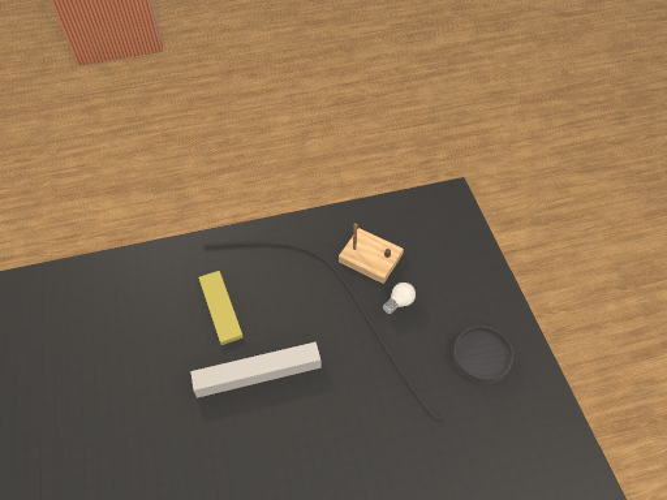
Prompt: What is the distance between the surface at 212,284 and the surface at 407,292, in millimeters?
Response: 243 mm.

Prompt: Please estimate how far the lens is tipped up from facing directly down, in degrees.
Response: 35 deg.

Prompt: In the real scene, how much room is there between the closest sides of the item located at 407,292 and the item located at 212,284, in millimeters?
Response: 172 mm.

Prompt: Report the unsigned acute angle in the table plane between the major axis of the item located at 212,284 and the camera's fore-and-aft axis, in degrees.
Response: 22 deg.

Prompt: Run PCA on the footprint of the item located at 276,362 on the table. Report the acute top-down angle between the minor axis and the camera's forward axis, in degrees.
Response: 15 deg.

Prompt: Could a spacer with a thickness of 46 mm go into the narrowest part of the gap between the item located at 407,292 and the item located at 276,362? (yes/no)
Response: Yes.

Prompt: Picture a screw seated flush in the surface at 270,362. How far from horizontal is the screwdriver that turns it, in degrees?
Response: 90 deg.

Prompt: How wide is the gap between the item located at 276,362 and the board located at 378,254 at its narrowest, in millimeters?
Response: 122 mm.

